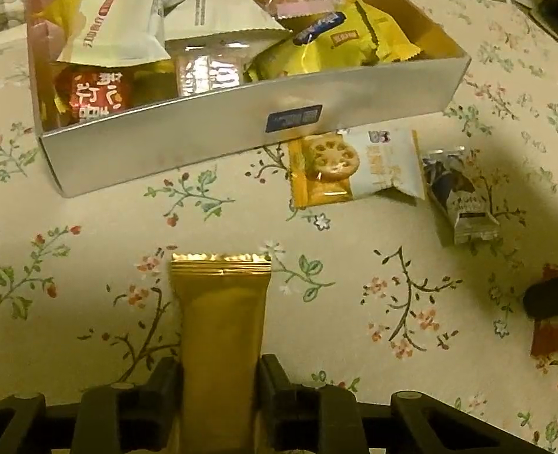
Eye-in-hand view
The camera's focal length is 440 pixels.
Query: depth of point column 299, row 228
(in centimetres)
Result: 22 centimetres
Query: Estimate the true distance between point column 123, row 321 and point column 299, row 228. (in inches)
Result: 4 inches
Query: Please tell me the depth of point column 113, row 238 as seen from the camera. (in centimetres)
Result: 19 centimetres
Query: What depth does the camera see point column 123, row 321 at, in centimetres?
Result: 17 centimetres
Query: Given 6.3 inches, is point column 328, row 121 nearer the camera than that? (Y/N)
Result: N
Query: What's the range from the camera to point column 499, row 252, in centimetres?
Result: 22 centimetres
